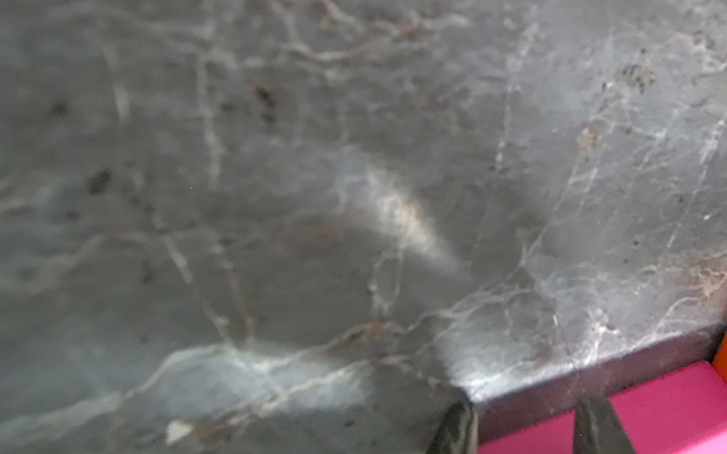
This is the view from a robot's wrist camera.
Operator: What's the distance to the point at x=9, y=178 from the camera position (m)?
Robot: about 0.058 m
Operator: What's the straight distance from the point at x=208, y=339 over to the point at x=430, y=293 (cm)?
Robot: about 2.6 cm
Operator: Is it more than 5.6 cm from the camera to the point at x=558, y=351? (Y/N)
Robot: Y
